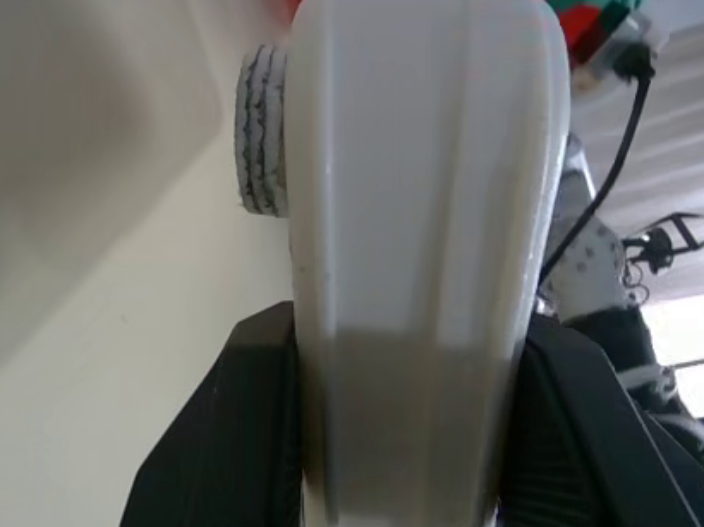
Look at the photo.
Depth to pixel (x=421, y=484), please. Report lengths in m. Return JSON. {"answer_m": 0.08}
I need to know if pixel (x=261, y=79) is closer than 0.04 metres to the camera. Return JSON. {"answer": false}
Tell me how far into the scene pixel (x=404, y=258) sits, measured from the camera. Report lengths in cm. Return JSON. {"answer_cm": 7}
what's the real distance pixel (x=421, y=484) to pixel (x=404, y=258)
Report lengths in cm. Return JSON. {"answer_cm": 3}
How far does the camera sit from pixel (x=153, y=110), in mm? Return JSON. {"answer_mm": 244}
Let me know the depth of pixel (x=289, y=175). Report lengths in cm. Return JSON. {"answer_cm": 7}
